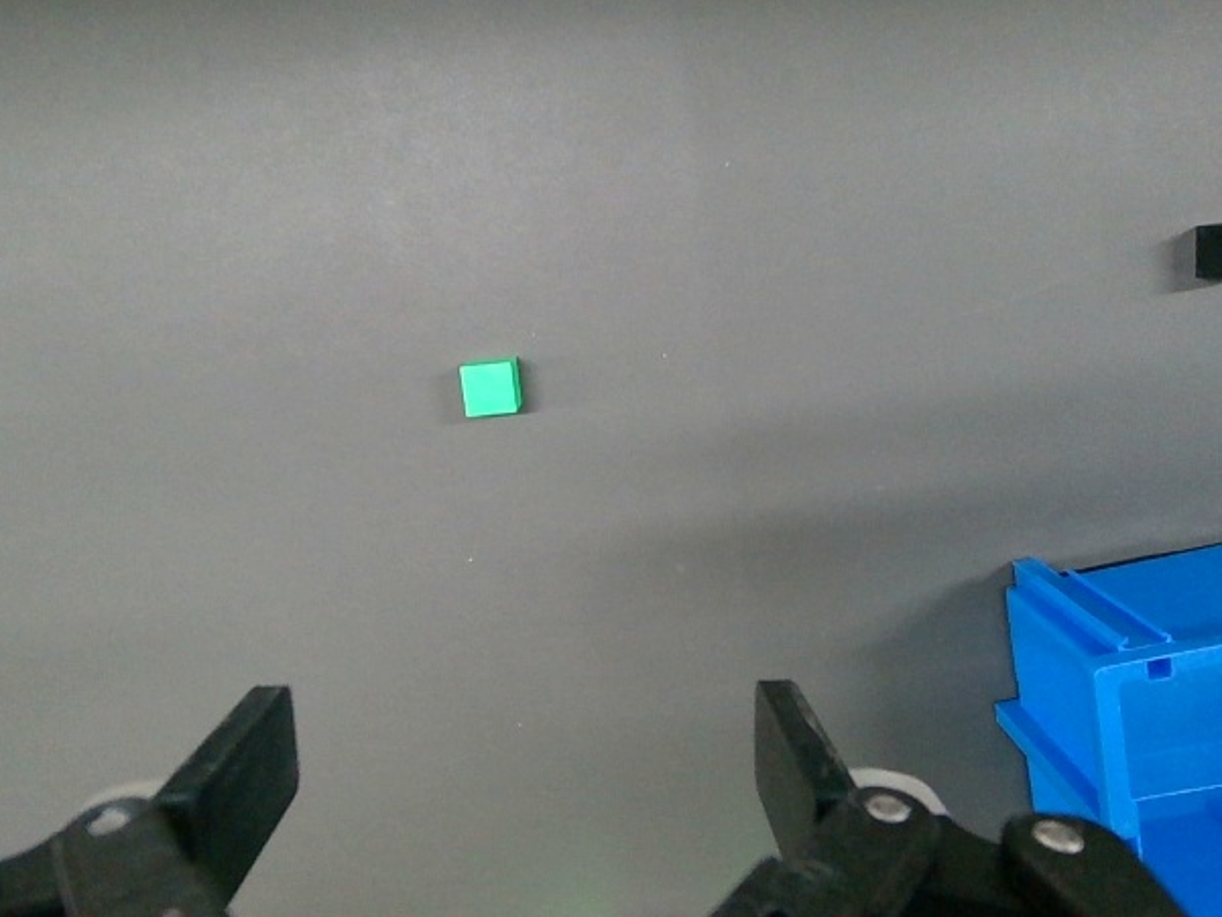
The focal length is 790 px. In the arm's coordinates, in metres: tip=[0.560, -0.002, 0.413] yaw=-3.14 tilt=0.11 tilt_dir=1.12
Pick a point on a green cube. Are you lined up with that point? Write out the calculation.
Green cube: at (493, 383)
Spot straight below the gripper: (591, 415)
Gap right in the image ≈ -0.068 m
Gap up in the image ≈ 0.027 m
Image right, in the arm's axes = (cos(yaw), sin(yaw)) = (cos(-3.14), sin(-3.14)) = (-1.000, -0.002)
Image up, in the arm's axes = (-sin(yaw), cos(yaw)) = (0.002, -1.000)
Move = gap right · image right + gap up · image up = -0.068 · (-1.000, -0.002) + 0.027 · (0.002, -1.000) = (0.068, -0.027) m
Goal = tip + move = (0.560, -0.002) + (0.068, -0.027) = (0.628, -0.029) m
Distance to move = √(0.068² + (-0.027)²) = 0.073 m
Lined up (within 0.02 m)? 0.073 ≥ 0.02, so no
